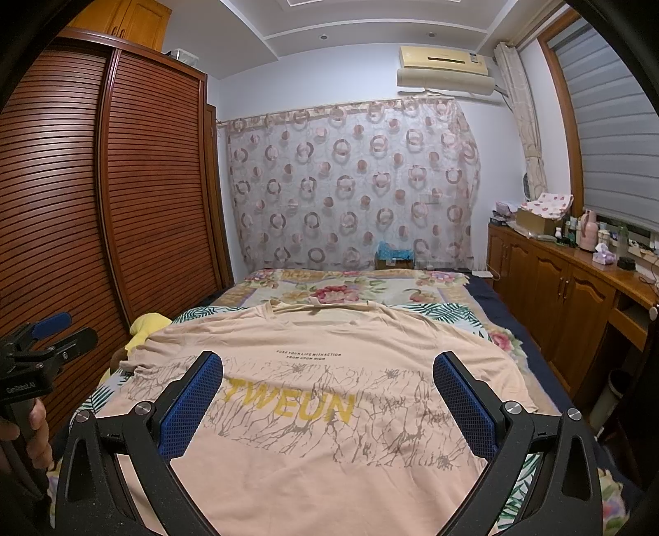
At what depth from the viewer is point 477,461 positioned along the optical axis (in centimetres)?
17.4

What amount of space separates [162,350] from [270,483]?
34.6cm

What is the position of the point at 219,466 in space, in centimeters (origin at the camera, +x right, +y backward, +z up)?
(-11.1, -19.6, -18.5)

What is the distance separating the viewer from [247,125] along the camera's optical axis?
1.917 meters

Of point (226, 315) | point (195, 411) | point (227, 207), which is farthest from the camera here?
point (227, 207)

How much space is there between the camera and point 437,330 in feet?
1.349

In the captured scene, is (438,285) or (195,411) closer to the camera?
(195,411)

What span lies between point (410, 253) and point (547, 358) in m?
1.289

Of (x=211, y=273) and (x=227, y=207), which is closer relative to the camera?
(x=211, y=273)

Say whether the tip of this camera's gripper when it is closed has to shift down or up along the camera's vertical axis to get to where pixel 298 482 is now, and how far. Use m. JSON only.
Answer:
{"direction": "down", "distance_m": 0.146}

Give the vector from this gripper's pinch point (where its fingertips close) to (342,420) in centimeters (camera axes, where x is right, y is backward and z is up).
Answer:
(1.2, -12.9, -11.6)

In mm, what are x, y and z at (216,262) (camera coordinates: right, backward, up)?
(-649, -1382, 118)

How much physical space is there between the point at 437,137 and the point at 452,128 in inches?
6.47

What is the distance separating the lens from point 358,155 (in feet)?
6.193

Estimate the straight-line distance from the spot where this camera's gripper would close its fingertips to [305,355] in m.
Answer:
0.271

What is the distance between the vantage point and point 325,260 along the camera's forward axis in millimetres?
2213

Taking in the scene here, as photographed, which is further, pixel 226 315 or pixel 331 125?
pixel 331 125

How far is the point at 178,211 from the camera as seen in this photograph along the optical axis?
1051mm

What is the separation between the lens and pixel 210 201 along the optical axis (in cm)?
129.7

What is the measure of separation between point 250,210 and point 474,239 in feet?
6.401

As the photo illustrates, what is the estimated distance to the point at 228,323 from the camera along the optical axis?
49.8 centimetres

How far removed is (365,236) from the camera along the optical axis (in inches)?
82.38

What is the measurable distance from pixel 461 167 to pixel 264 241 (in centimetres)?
180.2

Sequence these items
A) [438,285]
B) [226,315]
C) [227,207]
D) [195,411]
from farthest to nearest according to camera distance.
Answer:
[227,207]
[438,285]
[226,315]
[195,411]

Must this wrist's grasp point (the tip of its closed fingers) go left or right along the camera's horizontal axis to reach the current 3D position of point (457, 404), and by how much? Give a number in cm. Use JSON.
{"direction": "right", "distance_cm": 5.0}

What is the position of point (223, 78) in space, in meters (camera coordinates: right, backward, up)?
(-1.047, -1.787, 1.999)

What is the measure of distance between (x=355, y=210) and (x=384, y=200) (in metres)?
0.248
